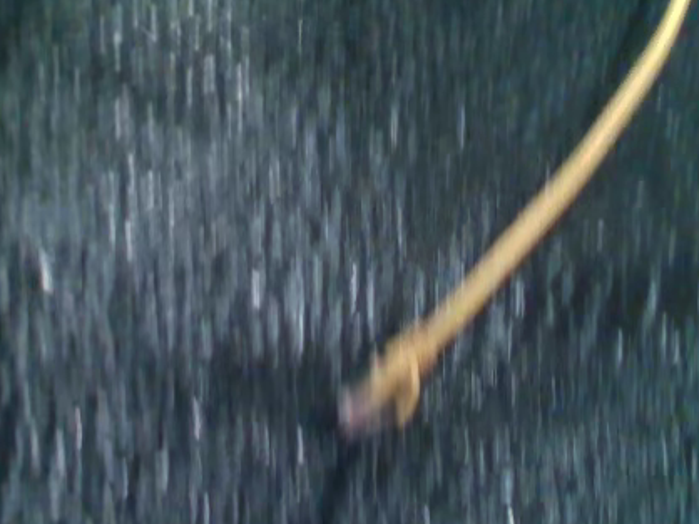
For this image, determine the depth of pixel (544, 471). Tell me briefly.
The camera is 304 mm from pixel (544, 471).
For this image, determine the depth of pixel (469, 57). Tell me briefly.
The camera is 374 mm from pixel (469, 57).
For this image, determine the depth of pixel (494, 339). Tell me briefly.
The camera is 321 mm from pixel (494, 339).
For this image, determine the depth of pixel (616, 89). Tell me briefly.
The camera is 374 mm from pixel (616, 89).
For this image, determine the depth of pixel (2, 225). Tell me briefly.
The camera is 302 mm from pixel (2, 225).
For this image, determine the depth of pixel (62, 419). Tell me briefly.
The camera is 281 mm from pixel (62, 419).
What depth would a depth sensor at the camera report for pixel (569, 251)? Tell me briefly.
Somewhere near 340 mm.
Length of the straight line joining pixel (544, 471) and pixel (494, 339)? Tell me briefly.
Estimated: 43 mm.
